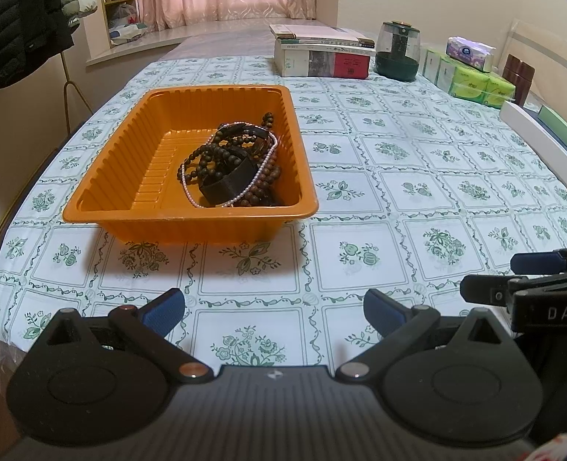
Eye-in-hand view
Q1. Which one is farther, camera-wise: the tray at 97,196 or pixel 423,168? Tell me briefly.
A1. Pixel 423,168 is deeper.

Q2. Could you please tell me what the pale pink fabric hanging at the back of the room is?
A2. It appears to be a curtain.

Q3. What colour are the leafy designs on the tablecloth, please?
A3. Green

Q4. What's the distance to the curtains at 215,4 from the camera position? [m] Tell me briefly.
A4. It's roughly 1.493 m from the lens.

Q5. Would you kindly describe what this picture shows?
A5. A robot gripper is facing a table with a patterned tablecloth, on which sit a plastic container of beaded strands and, further back, some boxes and a dark jar.

